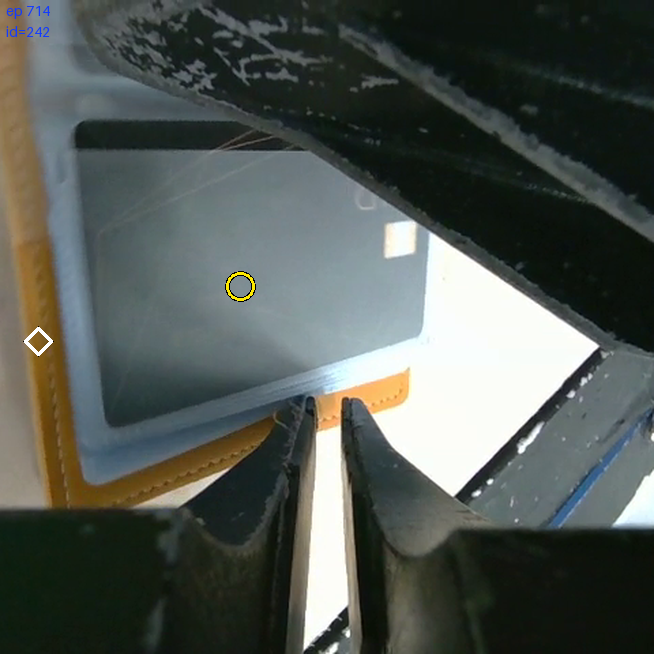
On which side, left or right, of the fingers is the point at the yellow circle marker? left
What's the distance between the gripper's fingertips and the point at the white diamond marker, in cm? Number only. 7.0
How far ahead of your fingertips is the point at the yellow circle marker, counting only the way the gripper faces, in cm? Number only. 0.7
